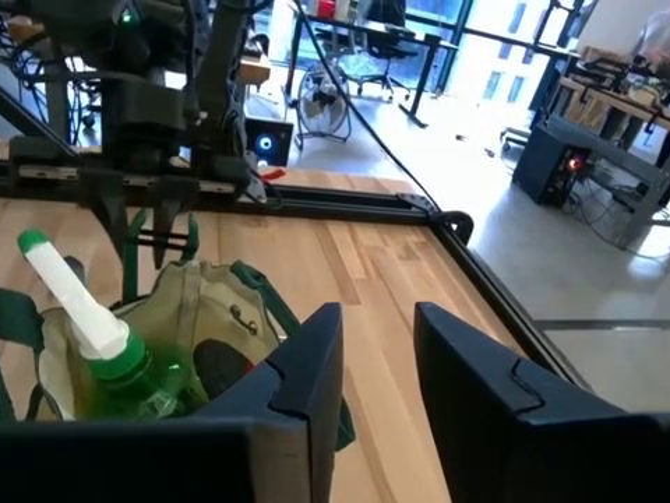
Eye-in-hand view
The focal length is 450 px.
When the spot at (637, 404) and the spot at (392, 356) are compared by distance to the camera, the closer is the spot at (392, 356).
Of the two, the spot at (478, 210) and the spot at (376, 271), the farther is the spot at (478, 210).
Judging by eye, the spot at (434, 253) is 2 feet from the camera.
In the comparison between the spot at (553, 319) and the spot at (582, 120), the closer to the camera is the spot at (553, 319).
The direct distance between the spot at (582, 120) and the spot at (392, 356) works out to 11 feet.
